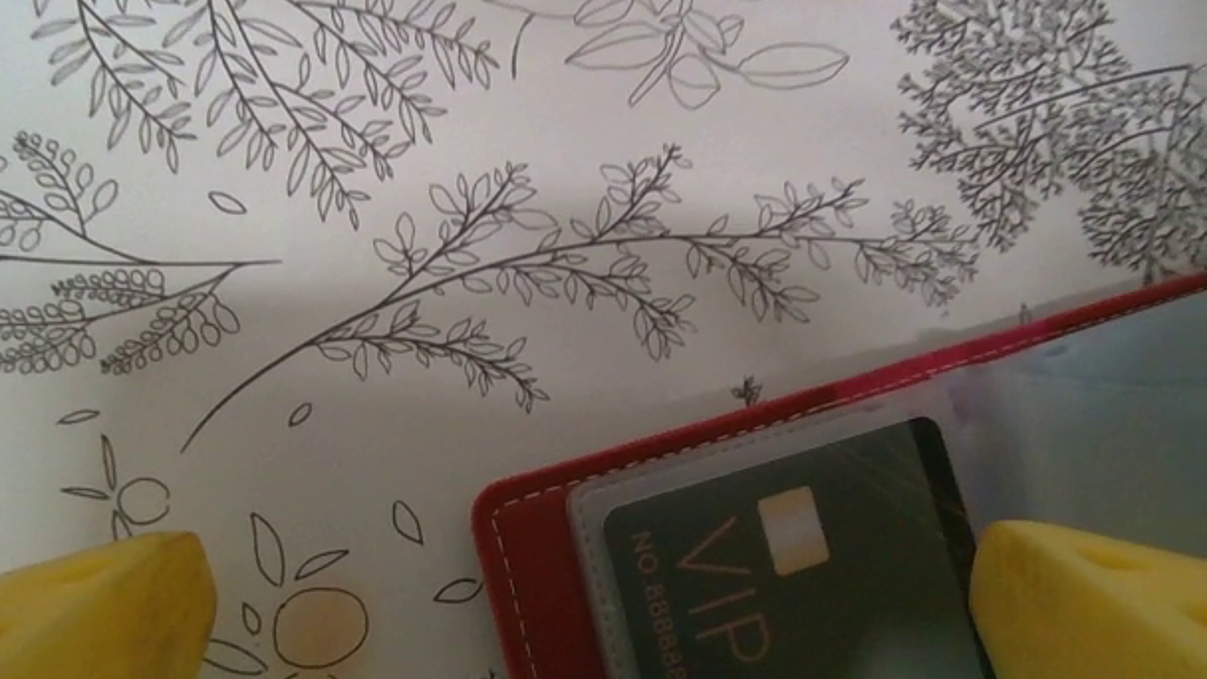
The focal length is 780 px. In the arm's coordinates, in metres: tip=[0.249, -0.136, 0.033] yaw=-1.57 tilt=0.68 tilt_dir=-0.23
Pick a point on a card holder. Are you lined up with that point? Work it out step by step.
Card holder: pixel (529, 606)
Spot straight below the gripper: (576, 549)
Error right in the picture ≈ -0.006 m
Error up in the picture ≈ -0.008 m
Picture right, in the arm's axes = (cos(yaw), sin(yaw)) = (cos(-1.57), sin(-1.57)) = (0.001, -1.000)
Picture up, in the arm's axes = (-sin(yaw), cos(yaw)) = (1.000, 0.001)
Move = error right × picture right + error up × picture up = -0.006 × (0.001, -1.000) + (-0.008) × (1.000, 0.001) = (-0.008, 0.006) m
New position = tip + move = (0.249, -0.136) + (-0.008, 0.006) = (0.241, -0.130) m
Distance to move = √((-0.008)² + 0.006²) = 0.010 m
Lined up (within 0.02 m)? 0.010 < 0.02, so yes
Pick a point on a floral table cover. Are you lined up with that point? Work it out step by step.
Floral table cover: pixel (334, 100)
Spot straight below the gripper: (576, 549)
Error right in the picture ≈ -0.037 m
Error up in the picture ≈ 0.067 m
Picture right, in the arm's axes = (cos(yaw), sin(yaw)) = (cos(-1.57), sin(-1.57)) = (0.001, -1.000)
Picture up, in the arm's axes = (-sin(yaw), cos(yaw)) = (1.000, 0.001)
Move = error right × picture right + error up × picture up = -0.037 × (0.001, -1.000) + 0.067 × (1.000, 0.001) = (0.067, 0.037) m
New position = tip + move = (0.249, -0.136) + (0.067, 0.037) = (0.316, -0.099) m
Distance to move = √(0.067² + 0.037²) = 0.077 m
Lined up (within 0.02 m)? 0.077 ≥ 0.02, so no
